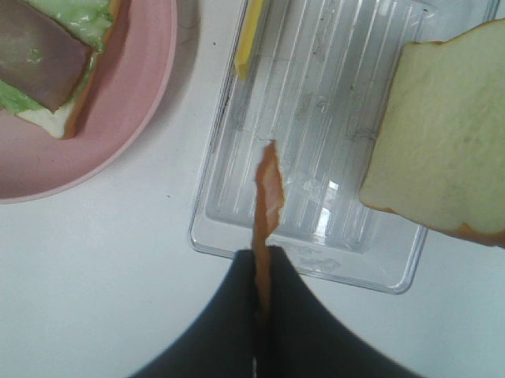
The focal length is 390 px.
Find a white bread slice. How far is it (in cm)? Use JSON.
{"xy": [435, 173], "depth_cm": 19.5}
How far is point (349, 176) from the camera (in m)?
0.272
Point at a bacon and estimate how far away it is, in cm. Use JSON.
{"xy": [44, 61], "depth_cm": 21.3}
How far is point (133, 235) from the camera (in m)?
0.264
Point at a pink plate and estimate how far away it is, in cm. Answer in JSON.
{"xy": [41, 165], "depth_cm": 24.1}
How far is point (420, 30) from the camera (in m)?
0.263
